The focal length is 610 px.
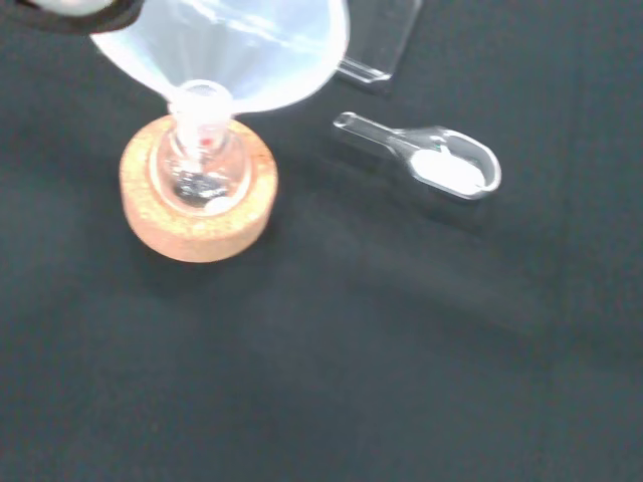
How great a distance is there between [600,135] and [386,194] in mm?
179

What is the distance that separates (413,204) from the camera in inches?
14.87

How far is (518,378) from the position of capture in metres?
0.344

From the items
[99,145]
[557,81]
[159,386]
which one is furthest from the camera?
[557,81]

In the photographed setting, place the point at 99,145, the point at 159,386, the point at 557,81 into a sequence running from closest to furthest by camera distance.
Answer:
1. the point at 159,386
2. the point at 99,145
3. the point at 557,81

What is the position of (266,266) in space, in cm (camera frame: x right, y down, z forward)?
(-3.2, 1.4, 33.6)

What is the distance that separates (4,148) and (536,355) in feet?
1.028

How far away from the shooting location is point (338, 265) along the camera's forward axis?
1.138 ft

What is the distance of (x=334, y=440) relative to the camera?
11.99 inches

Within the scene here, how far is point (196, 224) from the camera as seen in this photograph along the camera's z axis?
30.7cm

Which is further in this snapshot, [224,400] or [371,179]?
[371,179]

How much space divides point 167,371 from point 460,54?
0.301 metres

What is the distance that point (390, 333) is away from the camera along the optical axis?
13.25 inches

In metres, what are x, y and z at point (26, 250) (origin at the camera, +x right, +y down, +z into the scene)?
(-0.148, 0.004, 0.309)

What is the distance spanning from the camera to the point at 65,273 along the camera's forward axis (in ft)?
1.012

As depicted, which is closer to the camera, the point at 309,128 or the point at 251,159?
the point at 251,159

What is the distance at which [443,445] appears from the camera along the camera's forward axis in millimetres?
317

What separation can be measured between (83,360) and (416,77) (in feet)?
0.913

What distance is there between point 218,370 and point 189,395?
0.018 m

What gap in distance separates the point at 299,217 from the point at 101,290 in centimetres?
11.4

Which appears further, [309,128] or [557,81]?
[557,81]

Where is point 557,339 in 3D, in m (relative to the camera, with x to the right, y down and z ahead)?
(0.136, 0.057, 0.360)

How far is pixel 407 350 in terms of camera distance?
1.098 feet
